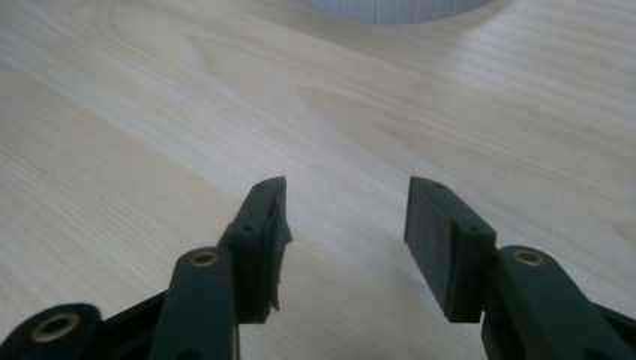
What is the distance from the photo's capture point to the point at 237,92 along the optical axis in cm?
17.2

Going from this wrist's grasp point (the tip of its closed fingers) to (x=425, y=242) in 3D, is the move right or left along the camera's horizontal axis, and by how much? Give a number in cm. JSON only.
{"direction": "right", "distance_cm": 2.1}

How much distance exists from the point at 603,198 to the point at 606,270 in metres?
0.03

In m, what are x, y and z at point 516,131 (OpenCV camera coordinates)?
(0.087, -0.021, 0.141)

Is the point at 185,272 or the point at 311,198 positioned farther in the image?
the point at 311,198

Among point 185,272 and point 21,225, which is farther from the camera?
point 21,225

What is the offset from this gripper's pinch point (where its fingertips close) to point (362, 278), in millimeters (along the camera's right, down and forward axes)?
(8, 31, 13)

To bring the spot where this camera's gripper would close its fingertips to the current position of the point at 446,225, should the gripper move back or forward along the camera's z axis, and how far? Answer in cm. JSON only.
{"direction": "back", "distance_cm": 3.6}

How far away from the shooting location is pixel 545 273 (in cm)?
6.3

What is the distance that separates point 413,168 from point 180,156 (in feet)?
0.36

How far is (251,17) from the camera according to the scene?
0.640 ft

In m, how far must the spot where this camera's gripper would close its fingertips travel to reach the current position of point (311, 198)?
0.03

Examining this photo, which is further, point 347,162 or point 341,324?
point 347,162

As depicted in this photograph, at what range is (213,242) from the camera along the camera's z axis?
0.459ft

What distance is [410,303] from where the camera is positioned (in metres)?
0.12

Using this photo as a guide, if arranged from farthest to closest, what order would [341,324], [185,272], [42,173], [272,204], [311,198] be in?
1. [42,173]
2. [311,198]
3. [341,324]
4. [272,204]
5. [185,272]

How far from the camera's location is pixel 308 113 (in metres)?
0.16

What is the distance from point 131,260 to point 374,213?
10.7cm

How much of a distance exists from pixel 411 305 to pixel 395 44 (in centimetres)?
12.8

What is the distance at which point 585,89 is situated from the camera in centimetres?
14.5

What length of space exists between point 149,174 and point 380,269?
11.7cm

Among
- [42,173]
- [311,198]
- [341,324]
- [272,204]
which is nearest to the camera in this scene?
[272,204]

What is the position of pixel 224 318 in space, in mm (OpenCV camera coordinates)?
(-15, 22, 51)

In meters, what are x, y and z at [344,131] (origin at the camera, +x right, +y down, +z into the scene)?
(0.013, -0.023, 0.153)

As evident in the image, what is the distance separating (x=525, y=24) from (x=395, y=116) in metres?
0.09

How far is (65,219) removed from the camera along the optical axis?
0.15 m

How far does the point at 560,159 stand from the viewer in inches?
5.24
